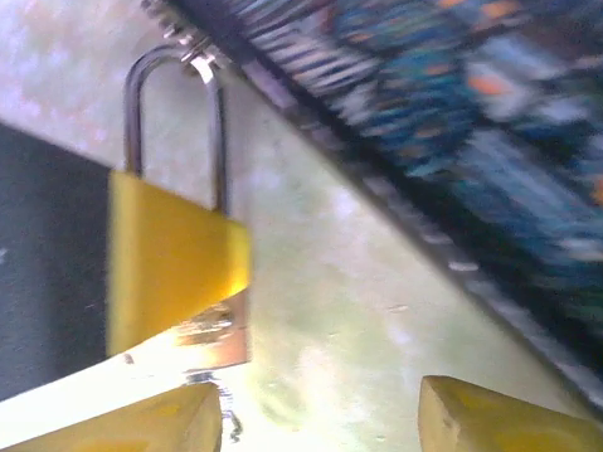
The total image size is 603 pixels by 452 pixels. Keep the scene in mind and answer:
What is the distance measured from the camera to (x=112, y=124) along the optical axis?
8.60 inches

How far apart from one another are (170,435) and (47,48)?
0.26m

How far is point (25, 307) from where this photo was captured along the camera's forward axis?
0.09m

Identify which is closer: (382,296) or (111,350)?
(111,350)

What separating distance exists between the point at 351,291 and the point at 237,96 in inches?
3.64

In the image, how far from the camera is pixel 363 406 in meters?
0.13

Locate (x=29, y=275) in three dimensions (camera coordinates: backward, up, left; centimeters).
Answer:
(-8.8, -0.9, 4.9)

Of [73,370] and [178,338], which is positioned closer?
[73,370]

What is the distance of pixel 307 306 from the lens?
5.87 inches

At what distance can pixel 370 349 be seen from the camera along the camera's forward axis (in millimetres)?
136

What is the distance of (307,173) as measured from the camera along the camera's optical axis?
0.539 ft

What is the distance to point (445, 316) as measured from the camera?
13.0cm

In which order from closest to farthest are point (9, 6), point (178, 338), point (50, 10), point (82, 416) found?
point (178, 338), point (82, 416), point (50, 10), point (9, 6)

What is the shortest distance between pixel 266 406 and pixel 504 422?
87 mm

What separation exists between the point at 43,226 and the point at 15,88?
22.2cm

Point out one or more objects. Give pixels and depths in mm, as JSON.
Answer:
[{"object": "padlock", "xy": [217, 330], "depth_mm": 120}]

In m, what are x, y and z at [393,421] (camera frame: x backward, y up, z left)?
(-0.128, -0.051, -0.024)

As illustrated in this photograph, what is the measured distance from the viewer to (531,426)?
0.07 metres
